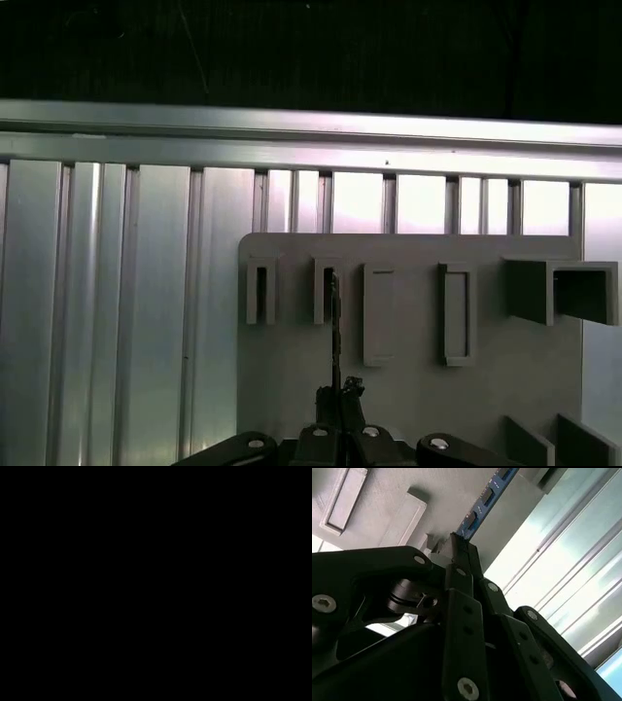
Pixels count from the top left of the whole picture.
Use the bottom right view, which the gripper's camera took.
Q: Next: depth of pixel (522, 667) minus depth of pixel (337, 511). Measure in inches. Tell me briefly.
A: Estimated -5 inches.
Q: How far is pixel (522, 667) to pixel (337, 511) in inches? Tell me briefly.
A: 7 inches or so.
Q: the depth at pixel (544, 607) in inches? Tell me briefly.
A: Approximately 11 inches.
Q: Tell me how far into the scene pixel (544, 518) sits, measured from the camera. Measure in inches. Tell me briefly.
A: The camera is 9 inches from pixel (544, 518).
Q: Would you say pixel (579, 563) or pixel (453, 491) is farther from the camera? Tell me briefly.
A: Pixel (579, 563) is the farther one.
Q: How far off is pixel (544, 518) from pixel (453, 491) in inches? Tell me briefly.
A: My estimate is 3 inches.
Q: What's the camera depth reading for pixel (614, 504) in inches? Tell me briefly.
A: 9 inches from the camera.
